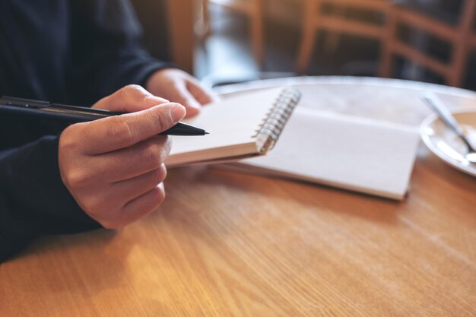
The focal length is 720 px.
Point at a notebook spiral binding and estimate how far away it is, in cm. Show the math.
Location: (277, 119)
Edge pixels: (259, 151), (294, 88)
Size in the image = √((294 - 259)² + (151 - 88)²) = 72 px
True size ≈ 5.8 cm
Depth = focal length × true size / size in the image = 720 × 5.8 / 72 = 58.0 cm
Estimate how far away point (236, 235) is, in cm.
56.7
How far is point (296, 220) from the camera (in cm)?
58.3
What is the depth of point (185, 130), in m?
0.491
